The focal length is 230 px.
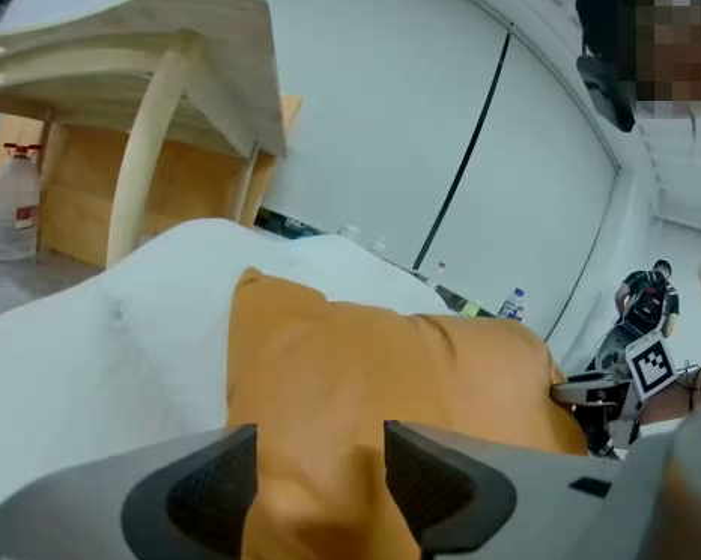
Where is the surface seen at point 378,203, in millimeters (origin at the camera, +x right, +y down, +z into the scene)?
(151, -407, 1214)

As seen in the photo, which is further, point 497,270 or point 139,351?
point 497,270

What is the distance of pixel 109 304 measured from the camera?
11.9cm

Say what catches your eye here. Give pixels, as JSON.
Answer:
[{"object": "wooden table", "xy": [130, 47]}]

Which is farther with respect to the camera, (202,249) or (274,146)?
(274,146)

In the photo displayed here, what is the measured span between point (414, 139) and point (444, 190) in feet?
1.069

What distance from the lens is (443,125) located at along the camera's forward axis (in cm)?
116.5

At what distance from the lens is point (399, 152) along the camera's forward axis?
1.165 meters

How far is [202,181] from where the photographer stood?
771 mm

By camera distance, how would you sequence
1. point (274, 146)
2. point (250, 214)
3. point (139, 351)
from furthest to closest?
1. point (250, 214)
2. point (274, 146)
3. point (139, 351)

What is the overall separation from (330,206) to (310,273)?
0.897 meters

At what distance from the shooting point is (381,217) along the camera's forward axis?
123.5cm

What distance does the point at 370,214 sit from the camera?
1.220m

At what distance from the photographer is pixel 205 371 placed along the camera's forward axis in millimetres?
157

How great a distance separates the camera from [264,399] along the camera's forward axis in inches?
4.93

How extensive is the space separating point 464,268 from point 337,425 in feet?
4.855

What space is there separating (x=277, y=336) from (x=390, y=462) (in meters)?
0.112

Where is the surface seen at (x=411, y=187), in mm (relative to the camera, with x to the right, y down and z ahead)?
(336, -508, 1223)
